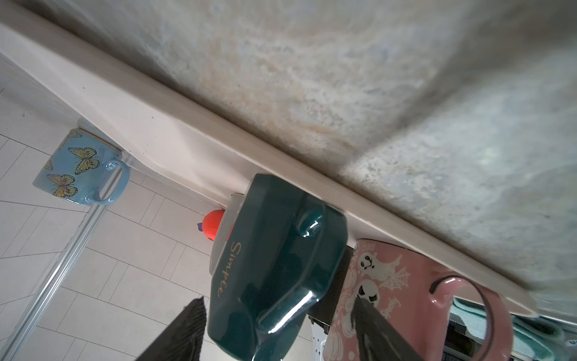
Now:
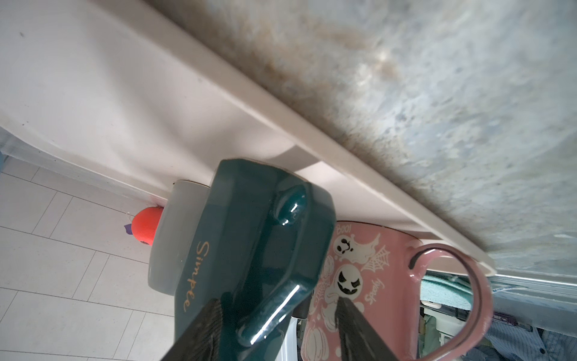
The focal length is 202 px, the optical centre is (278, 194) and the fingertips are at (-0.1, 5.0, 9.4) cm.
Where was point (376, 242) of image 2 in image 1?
[397, 263]
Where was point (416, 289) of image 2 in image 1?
[440, 315]
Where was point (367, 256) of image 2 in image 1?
[386, 274]
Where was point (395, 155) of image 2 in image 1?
[383, 192]
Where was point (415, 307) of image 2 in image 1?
[437, 332]
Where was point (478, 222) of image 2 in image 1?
[494, 255]
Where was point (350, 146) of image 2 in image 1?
[346, 183]
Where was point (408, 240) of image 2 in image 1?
[434, 265]
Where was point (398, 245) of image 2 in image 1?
[421, 269]
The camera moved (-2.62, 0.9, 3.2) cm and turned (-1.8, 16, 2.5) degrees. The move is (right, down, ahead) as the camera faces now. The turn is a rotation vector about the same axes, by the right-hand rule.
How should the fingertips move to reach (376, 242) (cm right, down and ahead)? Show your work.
Same point in image 1: (397, 263)
Lens distortion: small
With the camera's turn undone = (397, 263) rotated by (1.8, -16, -2.5) degrees = (332, 245)
Disparity in x = 332 - 376 = -44 px
Pixels from centre = 332 - 278 = 54 px
Depth = (focal length * move right - pixels from centre * move ahead) / disparity = (202 * (-2.62) - 54 * 3.2) / (-44) = (-529.24 - 172.8) / (-44) = -702.04 / (-44) = 16.0 cm
Right of the camera ~ 7.8 cm
Down from the camera ~ 3.6 cm
Offset = (right, down, depth) - fingertips = (7.8, 3.6, 16.0) - (-0.1, 5.0, 9.4) = (7.9, -1.4, 6.6) cm
Is that point where the fingertips would close? no
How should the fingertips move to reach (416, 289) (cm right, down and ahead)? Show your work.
Same point in image 1: (440, 315)
Lens distortion: small
With the camera's turn undone = (440, 315) rotated by (1.8, -16, -2.5) degrees = (365, 284)
Disparity in x = 365 - 416 = -51 px
Pixels from centre = 365 - 278 = 87 px
Depth = (focal length * move right - pixels from centre * move ahead) / disparity = (202 * (-2.62) - 87 * 3.2) / (-51) = (-529.24 - 278.4) / (-51) = -807.64 / (-51) = 15.8 cm
Right of the camera ~ 10.9 cm
Down from the camera ~ 7.0 cm
Offset = (right, down, depth) - fingertips = (10.9, 7.0, 15.8) - (-0.1, 5.0, 9.4) = (11.0, 2.0, 6.4) cm
Is that point where the fingertips would close? no
